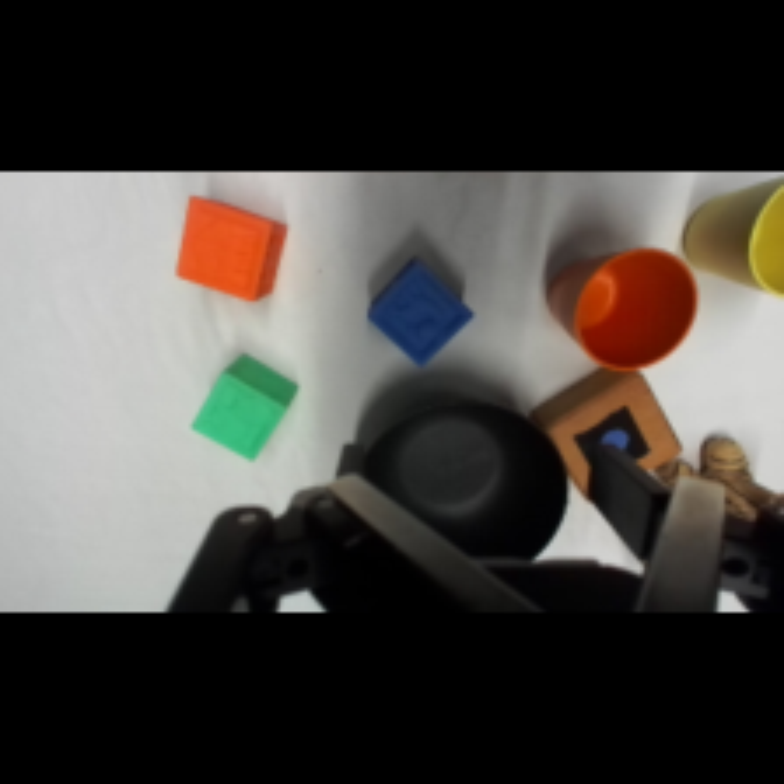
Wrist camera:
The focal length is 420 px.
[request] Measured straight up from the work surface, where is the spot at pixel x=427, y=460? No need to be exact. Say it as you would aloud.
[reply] zero inches
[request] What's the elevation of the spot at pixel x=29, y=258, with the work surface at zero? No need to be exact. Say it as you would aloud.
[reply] zero inches
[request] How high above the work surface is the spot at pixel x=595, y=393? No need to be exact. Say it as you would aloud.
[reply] one inch
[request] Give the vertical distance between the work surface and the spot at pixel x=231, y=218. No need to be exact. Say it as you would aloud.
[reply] two inches
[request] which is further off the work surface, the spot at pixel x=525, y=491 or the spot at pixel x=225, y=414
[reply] the spot at pixel x=225, y=414
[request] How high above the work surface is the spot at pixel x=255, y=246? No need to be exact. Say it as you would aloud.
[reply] two inches
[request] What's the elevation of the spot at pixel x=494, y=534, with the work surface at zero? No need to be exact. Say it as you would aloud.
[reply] one inch
